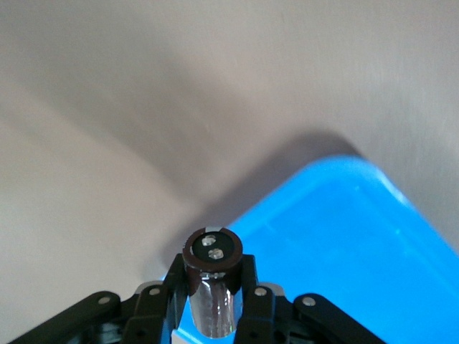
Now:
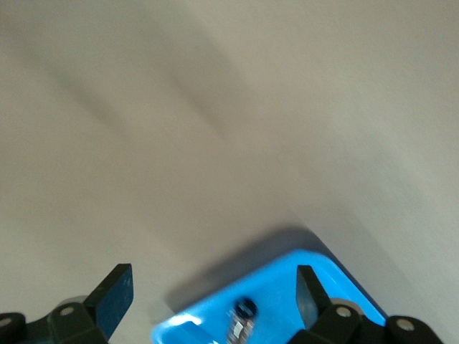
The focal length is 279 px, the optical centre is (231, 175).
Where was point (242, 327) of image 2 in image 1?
hidden
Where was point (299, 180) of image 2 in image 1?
[321, 53]
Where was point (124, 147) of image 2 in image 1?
[70, 36]
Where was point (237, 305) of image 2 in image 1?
hidden
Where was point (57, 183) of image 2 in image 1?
[1, 106]
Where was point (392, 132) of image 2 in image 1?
out of view
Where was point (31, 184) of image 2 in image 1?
out of view
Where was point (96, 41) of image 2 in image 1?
out of view
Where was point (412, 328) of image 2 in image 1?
on the gripper
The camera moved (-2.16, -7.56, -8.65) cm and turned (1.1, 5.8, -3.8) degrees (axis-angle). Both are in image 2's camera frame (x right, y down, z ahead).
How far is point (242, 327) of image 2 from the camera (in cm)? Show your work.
In image 1: hidden, so can't triangulate
Depth ~ 32.6 cm
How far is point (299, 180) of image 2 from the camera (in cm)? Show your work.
In image 1: (321, 53)
Lens distortion: small
Without the rotation = (321, 53) rotated by (-1.1, -5.8, 3.8) degrees = (297, 68)
Disparity in y = 68 - 180 = -112 px
Pixels from centre = 68 - 175 = -107 px
Depth = (focal length * move down - pixels from centre * move ahead) / disparity = (279 * (-7.56) - (-107) * (-8.65)) / (-112) = (-2109.24 - 925.55) / (-112) = -3034.79 / (-112) = 27.1 cm
